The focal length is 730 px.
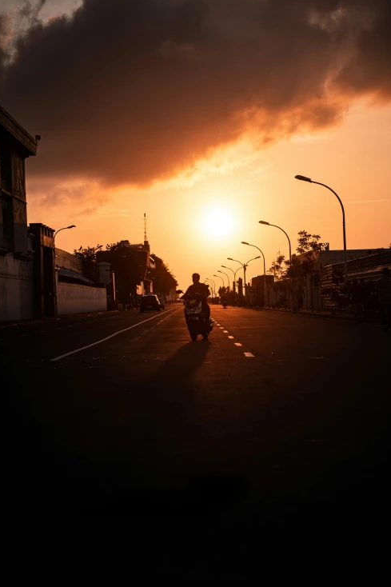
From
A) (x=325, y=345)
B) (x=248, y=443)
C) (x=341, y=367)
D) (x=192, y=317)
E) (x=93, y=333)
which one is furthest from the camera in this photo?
(x=93, y=333)

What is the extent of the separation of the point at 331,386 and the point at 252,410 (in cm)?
216

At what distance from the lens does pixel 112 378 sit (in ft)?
36.4

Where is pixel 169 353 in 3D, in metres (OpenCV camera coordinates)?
(-0.57, 1.34, 16.08)

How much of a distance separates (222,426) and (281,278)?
2786 inches

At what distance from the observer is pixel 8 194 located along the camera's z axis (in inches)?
1952

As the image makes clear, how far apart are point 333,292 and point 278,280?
35528 millimetres

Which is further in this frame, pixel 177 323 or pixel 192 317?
pixel 177 323

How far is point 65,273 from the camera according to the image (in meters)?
75.9

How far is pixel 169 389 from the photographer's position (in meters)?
9.66

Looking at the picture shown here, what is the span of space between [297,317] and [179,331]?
17.2 meters

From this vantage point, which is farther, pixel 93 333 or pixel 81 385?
pixel 93 333

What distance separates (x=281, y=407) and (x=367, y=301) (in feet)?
92.9

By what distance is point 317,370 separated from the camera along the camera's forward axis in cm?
1163

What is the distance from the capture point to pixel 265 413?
7555mm

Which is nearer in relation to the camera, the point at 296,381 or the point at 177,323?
the point at 296,381

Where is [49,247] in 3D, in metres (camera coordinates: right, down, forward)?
(-11.97, -3.76, 59.52)

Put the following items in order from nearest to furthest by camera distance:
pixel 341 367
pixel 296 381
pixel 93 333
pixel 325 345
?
pixel 296 381, pixel 341 367, pixel 325 345, pixel 93 333

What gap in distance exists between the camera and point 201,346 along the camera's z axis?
18.2 meters

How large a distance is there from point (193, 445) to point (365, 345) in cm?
1200

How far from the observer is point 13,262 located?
4915 cm

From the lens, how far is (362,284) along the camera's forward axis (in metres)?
33.5

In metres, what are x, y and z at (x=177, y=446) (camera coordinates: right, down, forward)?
(-0.14, 1.25, 5.93)
